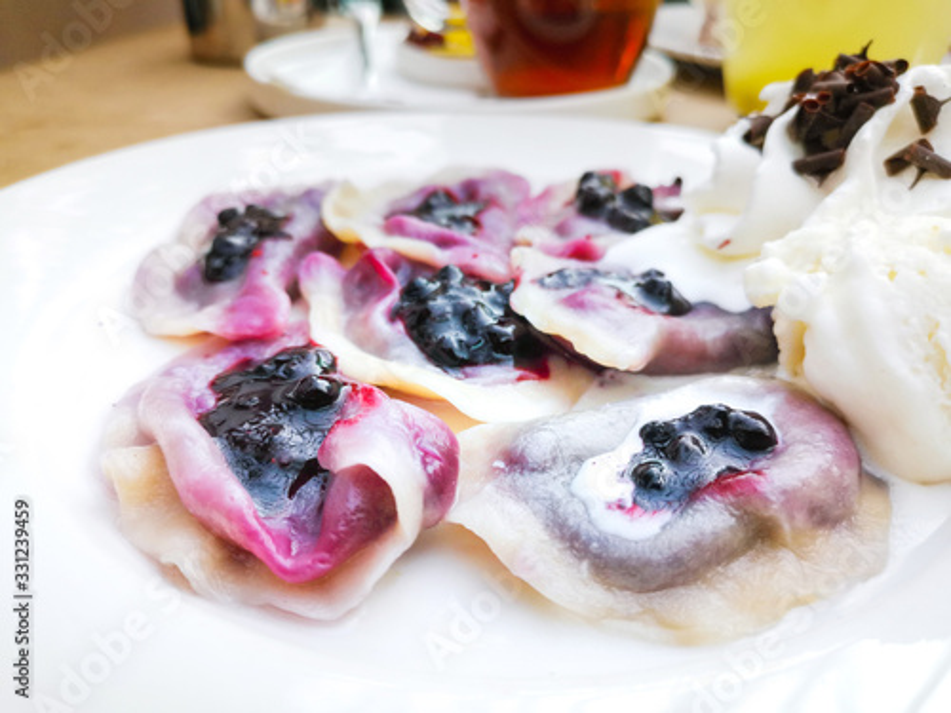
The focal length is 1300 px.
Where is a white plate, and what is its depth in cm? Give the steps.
Location: (341, 80)
Opposite edges: (246, 69), (664, 96)
Size in the image = √((664 - 246)² + (96 - 69)²) = 419 px
Actual size ≈ 14.4 cm
Distance from the camera = focal length · actual size / size in the image = 1300 · 14.4 / 419 = 44.7 cm
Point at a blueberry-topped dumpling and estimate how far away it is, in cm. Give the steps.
Location: (679, 506)
Opposite edges: (459, 502), (889, 514)
Size in the image = √((889 - 459)² + (514 - 502)²) = 430 px
Actual size ≈ 7.3 cm
Distance from the camera = focal length · actual size / size in the image = 1300 · 7.3 / 430 = 22.1 cm
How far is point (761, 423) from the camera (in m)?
0.231
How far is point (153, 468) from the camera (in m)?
0.228
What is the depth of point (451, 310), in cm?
26.8
